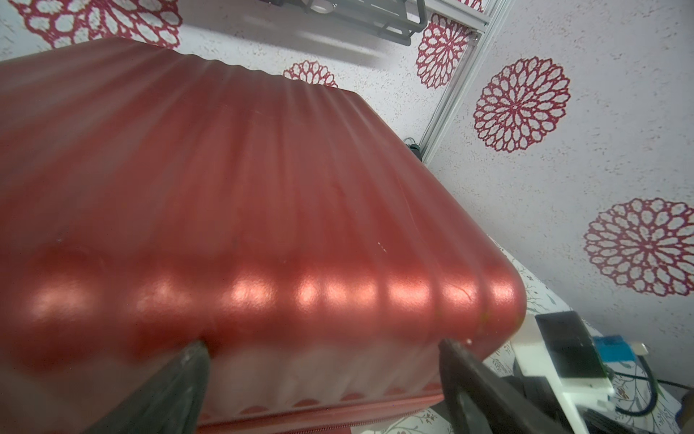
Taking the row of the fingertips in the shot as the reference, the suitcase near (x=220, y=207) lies above it.
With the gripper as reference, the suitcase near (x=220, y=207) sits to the left.
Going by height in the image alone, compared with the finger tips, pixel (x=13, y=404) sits lower.
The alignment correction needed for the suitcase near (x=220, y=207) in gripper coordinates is 6 cm to the left and 3 cm up.
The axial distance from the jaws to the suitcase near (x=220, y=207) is 6 cm.
